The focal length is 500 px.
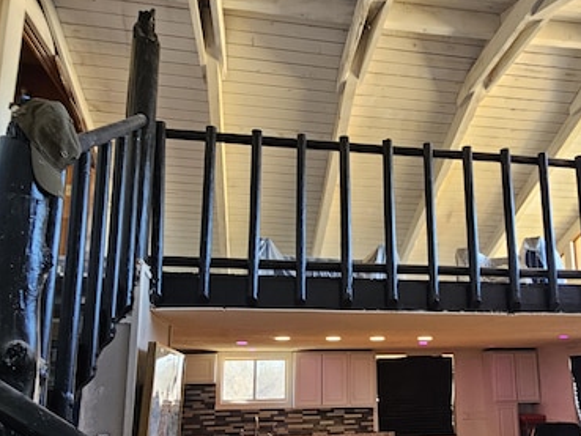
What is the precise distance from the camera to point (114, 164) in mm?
1805

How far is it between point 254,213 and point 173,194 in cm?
419

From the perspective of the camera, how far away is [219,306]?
2623 mm

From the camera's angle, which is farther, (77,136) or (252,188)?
(252,188)

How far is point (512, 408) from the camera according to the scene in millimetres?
6042

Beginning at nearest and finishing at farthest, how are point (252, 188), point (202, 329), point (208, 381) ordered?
1. point (252, 188)
2. point (202, 329)
3. point (208, 381)

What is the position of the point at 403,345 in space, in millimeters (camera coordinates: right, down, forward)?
(1339, 1503, 5675)

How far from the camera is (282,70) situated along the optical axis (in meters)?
5.16

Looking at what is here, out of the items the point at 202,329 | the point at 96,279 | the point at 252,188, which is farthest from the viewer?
the point at 202,329

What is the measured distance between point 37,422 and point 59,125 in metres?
0.59

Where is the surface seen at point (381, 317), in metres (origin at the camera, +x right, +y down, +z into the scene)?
(0.56, 0.60, 2.95)

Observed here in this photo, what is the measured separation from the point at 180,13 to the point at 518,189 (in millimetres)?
4153

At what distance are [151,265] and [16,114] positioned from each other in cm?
153

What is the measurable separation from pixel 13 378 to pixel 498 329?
340 centimetres

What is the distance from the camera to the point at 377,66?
5.08 metres

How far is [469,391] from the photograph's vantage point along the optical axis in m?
6.26

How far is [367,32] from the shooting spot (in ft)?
14.5

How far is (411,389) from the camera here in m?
6.30

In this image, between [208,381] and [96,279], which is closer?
[96,279]

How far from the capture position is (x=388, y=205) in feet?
9.25

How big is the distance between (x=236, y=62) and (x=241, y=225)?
2433 millimetres

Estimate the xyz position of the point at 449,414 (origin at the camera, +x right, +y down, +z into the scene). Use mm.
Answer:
(2097, 2599, 6200)

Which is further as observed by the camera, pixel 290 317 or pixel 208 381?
pixel 208 381
